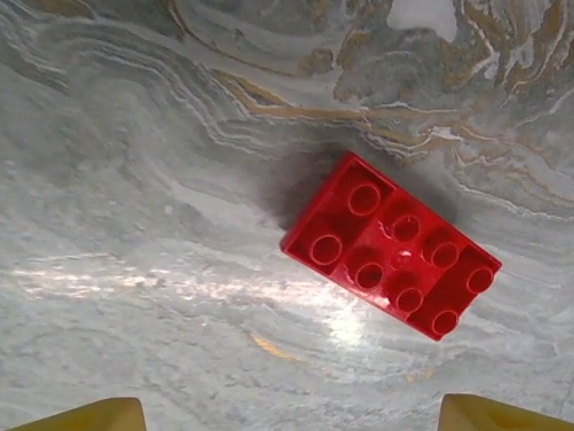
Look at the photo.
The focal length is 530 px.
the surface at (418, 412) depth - 20 cm
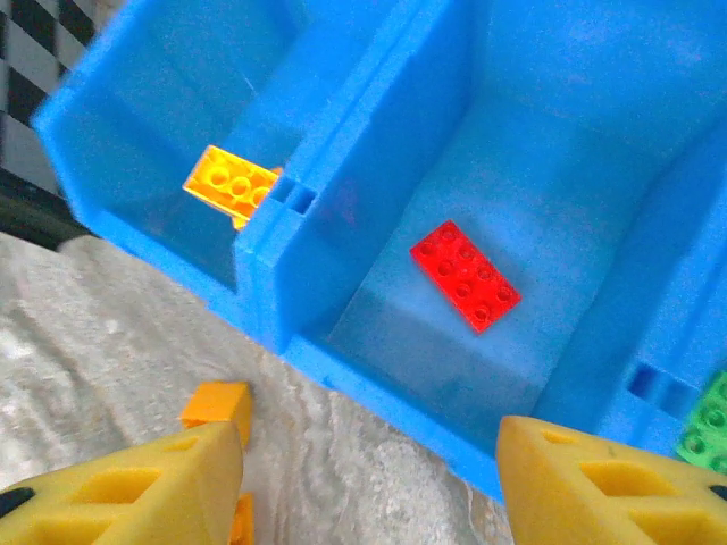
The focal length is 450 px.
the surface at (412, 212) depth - 29 cm
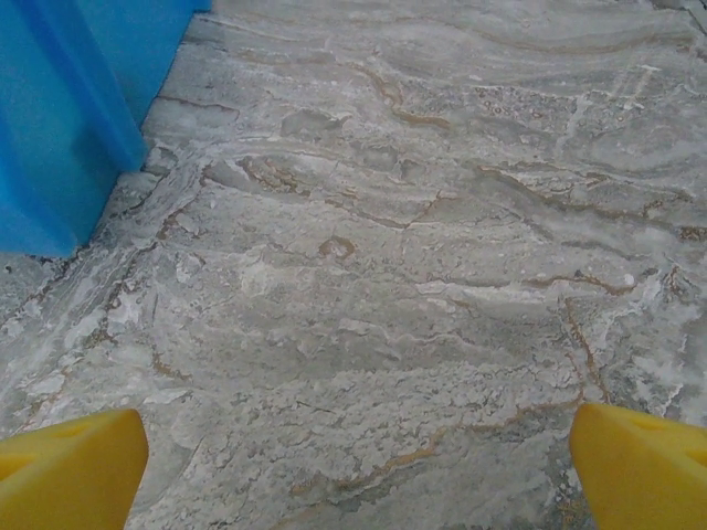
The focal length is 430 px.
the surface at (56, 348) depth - 16 cm
